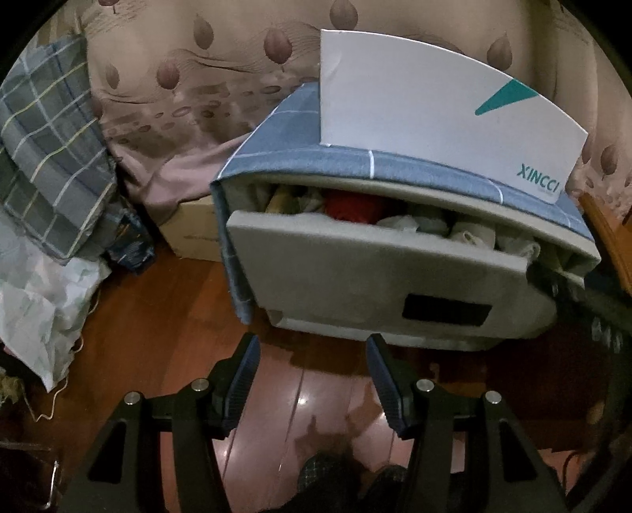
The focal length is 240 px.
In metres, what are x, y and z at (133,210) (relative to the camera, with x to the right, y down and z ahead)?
(-0.587, -0.198, 0.620)

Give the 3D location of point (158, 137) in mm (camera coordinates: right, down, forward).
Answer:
(-451, -391, 524)

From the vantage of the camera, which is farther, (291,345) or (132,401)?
(291,345)

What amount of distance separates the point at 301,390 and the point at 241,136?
2.171 feet

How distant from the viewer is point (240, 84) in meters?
0.43

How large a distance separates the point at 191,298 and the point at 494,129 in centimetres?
78.5

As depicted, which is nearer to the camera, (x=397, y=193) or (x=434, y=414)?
(x=434, y=414)

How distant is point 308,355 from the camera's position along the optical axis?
0.58 meters

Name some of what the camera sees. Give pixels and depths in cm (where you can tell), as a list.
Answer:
- floor (308, 403): 51.3 cm
- plastic bag (36, 300)

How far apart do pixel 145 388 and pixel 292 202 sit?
0.63 m

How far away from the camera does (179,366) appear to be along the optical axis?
1.773 ft

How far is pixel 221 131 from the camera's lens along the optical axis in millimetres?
551

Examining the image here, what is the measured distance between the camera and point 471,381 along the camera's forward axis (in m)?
0.50

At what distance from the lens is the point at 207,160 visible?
0.57 m

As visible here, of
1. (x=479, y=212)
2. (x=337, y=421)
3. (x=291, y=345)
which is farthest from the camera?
(x=291, y=345)

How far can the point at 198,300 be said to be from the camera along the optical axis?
2.152ft

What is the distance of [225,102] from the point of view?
46.7 centimetres

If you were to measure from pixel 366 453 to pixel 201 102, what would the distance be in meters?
0.95
